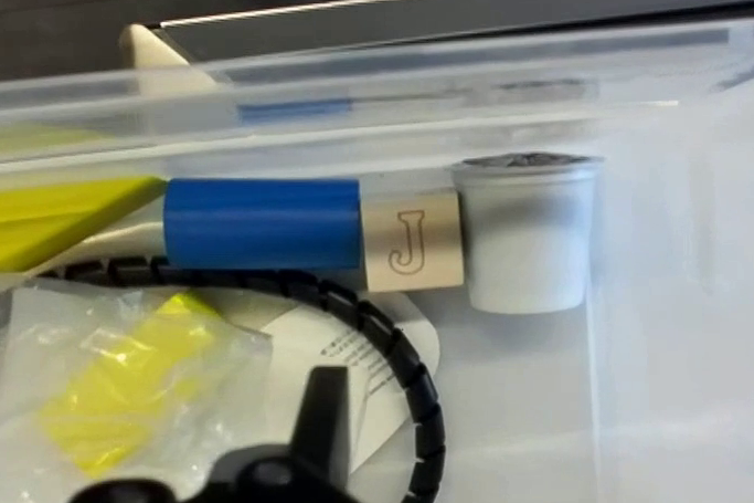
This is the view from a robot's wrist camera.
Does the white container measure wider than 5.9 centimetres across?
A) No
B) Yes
A
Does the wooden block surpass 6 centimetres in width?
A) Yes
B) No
B
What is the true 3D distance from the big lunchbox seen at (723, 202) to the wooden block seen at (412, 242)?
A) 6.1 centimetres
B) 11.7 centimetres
B
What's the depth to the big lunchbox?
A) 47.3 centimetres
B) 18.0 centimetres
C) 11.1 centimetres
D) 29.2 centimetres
D
